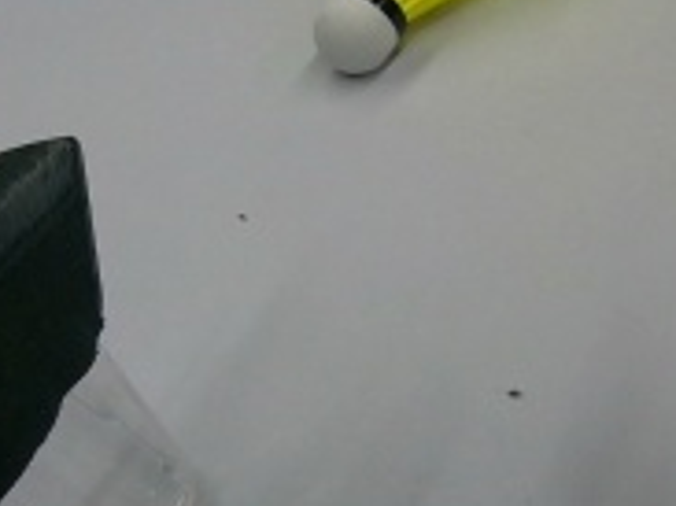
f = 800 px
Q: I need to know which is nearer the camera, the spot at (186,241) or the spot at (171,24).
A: The spot at (186,241).
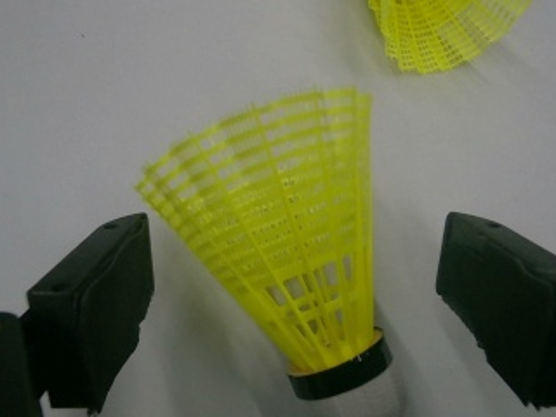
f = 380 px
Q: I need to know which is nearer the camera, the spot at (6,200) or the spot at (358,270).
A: The spot at (358,270).
